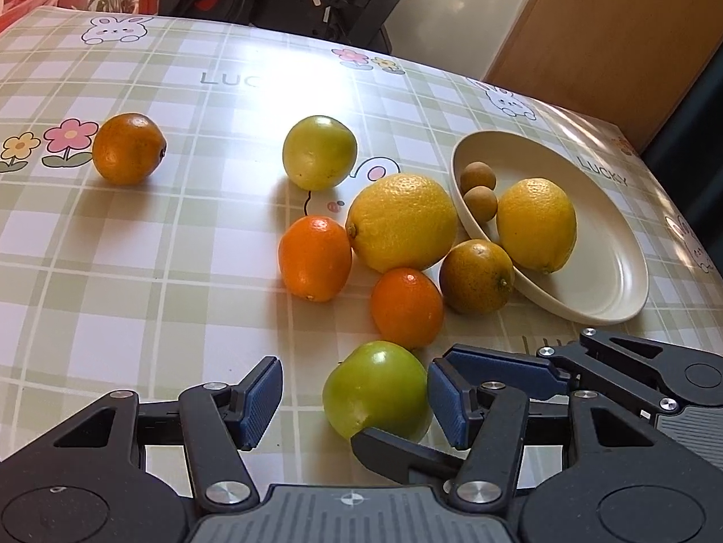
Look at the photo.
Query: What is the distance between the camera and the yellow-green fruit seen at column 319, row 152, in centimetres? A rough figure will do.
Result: About 24 centimetres.
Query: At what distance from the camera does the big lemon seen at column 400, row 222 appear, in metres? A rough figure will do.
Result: About 0.21 metres.
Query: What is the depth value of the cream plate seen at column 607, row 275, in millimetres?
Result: About 302 millimetres.
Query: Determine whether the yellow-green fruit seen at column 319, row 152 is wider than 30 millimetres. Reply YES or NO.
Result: YES.
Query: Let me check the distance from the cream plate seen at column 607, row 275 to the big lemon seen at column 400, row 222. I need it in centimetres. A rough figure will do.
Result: About 21 centimetres.
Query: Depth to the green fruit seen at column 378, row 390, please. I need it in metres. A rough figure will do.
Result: About 0.15 metres.
